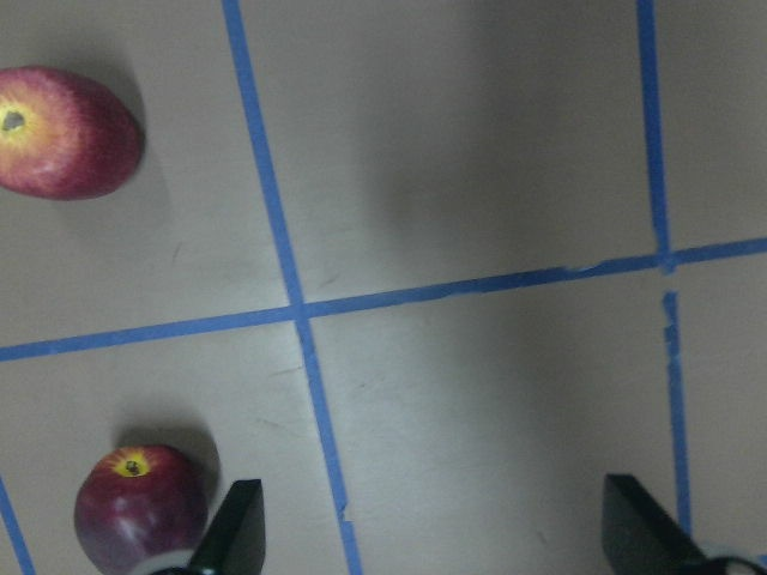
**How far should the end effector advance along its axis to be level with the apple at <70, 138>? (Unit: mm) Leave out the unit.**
137

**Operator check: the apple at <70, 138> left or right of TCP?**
left

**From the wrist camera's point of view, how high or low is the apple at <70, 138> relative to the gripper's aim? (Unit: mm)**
up 120

